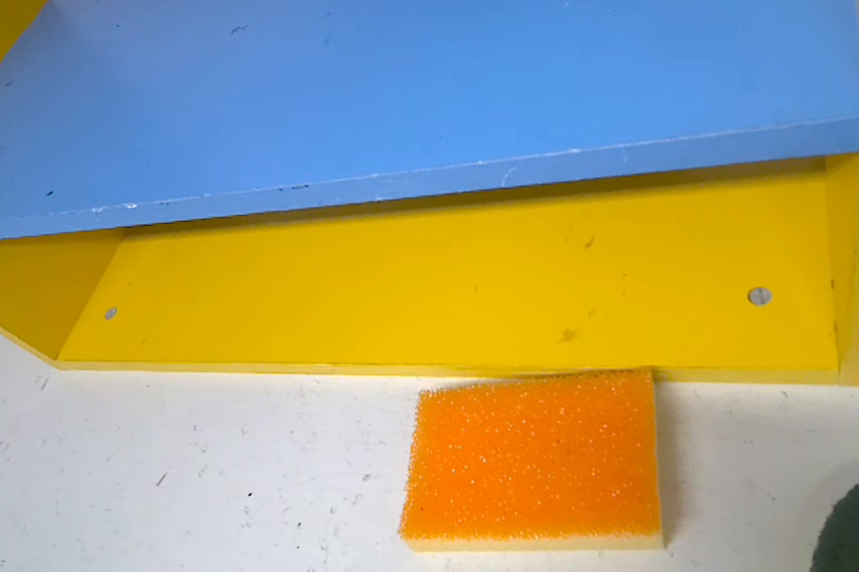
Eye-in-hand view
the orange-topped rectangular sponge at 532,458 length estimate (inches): 4
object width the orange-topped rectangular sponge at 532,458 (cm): 7
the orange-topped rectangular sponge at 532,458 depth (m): 0.30
